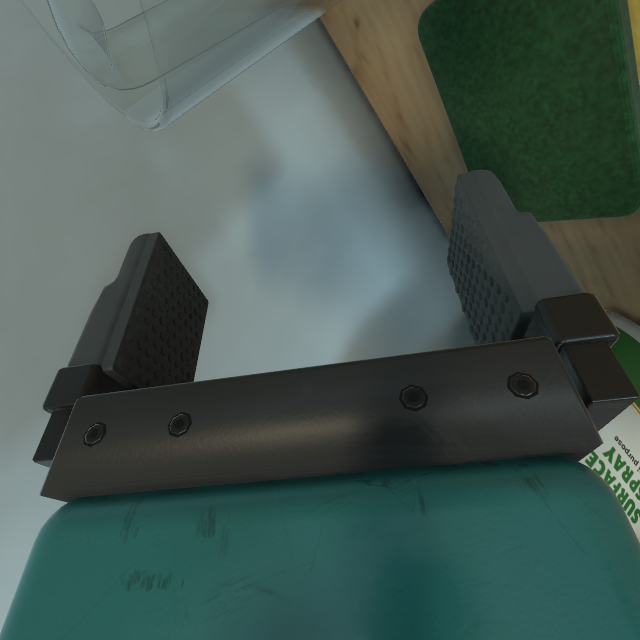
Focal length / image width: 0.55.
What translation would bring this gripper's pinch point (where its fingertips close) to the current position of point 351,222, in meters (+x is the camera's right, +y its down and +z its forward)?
(0.023, -0.037, 0.103)

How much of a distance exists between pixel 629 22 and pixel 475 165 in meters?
0.07

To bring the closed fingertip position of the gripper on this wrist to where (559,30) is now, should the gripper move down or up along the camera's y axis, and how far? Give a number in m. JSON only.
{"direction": "up", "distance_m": 0.063}

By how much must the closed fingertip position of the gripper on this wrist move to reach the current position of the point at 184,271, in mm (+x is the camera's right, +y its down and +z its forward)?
(-46, 8, 3)

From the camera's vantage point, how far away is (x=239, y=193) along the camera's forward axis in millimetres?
206

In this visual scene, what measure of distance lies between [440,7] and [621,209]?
9.8 cm

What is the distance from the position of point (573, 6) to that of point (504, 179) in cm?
6.1

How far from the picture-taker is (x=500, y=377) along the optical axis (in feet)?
0.20

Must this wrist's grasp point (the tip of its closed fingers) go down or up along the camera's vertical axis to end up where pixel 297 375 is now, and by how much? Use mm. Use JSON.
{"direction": "down", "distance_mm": 36}

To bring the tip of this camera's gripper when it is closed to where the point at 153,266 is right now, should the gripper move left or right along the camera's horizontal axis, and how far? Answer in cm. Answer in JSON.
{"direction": "left", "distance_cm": 4.9}

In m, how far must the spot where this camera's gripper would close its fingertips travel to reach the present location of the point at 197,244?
0.10

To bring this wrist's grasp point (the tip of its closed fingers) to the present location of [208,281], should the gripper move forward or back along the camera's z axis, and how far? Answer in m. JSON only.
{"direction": "forward", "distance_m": 0.073}

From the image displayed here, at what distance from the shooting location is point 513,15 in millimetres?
117

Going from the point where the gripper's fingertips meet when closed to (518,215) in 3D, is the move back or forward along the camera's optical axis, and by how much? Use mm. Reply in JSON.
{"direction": "back", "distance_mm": 37}

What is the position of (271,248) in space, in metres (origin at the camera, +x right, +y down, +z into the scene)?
(-0.028, -0.042, 0.214)

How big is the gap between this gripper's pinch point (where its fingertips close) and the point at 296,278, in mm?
92

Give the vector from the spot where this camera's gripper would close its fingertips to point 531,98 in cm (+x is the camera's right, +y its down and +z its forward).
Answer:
(7.8, -5.3, 0.0)

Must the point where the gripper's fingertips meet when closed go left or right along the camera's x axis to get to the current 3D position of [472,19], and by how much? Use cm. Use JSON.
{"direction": "right", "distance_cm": 5.6}

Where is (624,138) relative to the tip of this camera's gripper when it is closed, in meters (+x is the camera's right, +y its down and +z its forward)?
(0.100, -0.033, -0.012)

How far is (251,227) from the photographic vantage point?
0.686 feet
